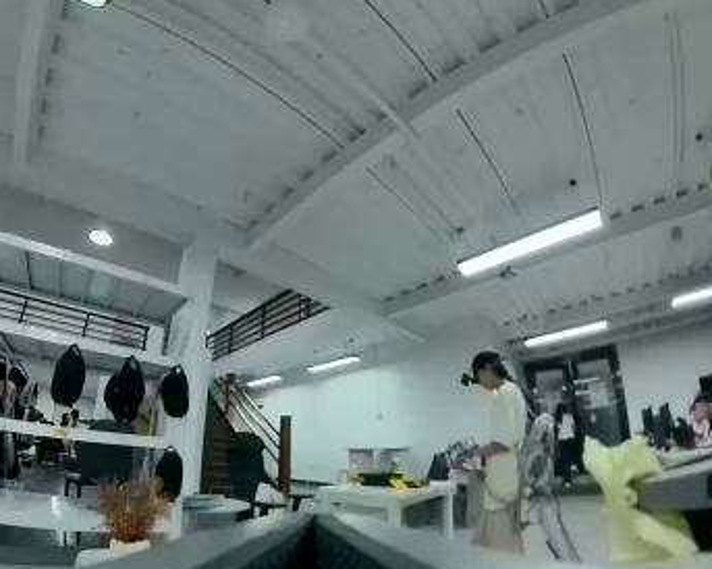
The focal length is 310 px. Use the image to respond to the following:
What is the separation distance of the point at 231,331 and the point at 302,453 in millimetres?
3229

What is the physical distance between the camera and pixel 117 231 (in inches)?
127.45

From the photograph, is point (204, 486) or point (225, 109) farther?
point (204, 486)

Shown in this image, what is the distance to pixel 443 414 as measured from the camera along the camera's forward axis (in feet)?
14.374

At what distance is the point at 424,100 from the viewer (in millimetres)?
1804

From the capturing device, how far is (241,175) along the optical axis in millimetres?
2345

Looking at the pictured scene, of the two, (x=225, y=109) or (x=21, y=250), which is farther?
(x=225, y=109)

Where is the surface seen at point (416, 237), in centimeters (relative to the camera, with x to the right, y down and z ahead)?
(59.2, -46.6, 317.5)

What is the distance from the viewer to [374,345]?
555.0 cm

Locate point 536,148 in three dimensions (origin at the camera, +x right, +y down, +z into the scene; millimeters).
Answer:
(1348, -1054, 2252)

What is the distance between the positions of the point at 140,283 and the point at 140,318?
2.014 feet

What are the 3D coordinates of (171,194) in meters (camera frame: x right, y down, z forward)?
(-1.501, -0.824, 2.380)

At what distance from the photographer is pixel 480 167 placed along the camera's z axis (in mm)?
2428

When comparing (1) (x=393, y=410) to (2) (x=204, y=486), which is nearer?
(2) (x=204, y=486)

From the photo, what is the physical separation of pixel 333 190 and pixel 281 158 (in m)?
0.446

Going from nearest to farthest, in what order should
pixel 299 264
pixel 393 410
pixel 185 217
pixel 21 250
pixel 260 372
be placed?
pixel 21 250, pixel 185 217, pixel 299 264, pixel 393 410, pixel 260 372

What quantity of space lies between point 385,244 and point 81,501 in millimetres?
3246

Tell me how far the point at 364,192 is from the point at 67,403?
2.471m

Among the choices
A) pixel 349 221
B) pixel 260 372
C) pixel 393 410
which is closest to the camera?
pixel 349 221

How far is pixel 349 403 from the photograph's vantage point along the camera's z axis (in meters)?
5.296

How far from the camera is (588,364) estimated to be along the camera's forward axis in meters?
5.338

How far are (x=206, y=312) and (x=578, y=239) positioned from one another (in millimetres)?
3409

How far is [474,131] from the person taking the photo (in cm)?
215.2
